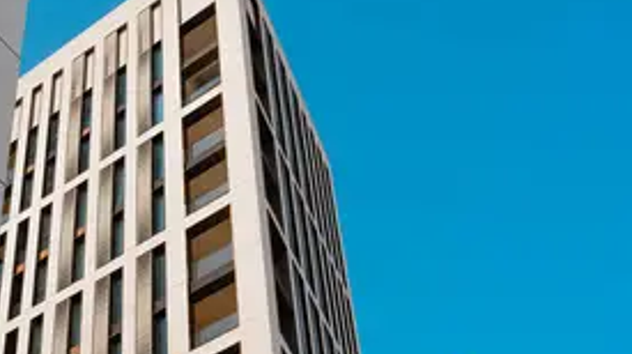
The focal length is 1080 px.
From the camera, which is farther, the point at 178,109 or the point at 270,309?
the point at 178,109

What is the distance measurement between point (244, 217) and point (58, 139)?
1344 centimetres

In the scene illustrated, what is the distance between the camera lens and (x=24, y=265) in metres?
44.0

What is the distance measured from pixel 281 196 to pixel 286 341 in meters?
7.57

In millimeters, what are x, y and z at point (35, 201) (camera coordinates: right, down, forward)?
(-11996, 1061, 45630)

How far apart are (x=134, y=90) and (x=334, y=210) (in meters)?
15.8

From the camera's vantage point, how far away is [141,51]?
46812mm

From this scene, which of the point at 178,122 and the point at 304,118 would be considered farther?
the point at 304,118

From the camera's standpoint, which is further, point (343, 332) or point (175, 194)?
point (343, 332)

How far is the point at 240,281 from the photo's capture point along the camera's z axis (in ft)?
117

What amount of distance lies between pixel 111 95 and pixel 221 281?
13448 millimetres

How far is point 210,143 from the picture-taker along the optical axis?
41.5m

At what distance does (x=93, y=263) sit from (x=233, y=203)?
6.39 m

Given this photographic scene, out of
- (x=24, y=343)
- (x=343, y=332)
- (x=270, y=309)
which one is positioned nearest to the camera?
(x=270, y=309)

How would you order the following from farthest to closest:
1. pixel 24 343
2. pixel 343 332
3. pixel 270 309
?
pixel 343 332, pixel 24 343, pixel 270 309

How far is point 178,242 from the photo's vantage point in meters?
38.4

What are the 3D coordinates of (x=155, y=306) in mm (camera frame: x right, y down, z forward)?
(-5562, 4504, 37388)

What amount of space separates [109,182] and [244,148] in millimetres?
6699

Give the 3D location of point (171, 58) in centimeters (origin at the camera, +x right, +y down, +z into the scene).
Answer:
(-610, -500, 4540)

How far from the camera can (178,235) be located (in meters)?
38.7

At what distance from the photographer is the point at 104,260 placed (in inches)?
1587

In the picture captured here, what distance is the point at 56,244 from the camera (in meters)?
42.8

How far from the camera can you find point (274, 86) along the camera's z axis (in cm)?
4755
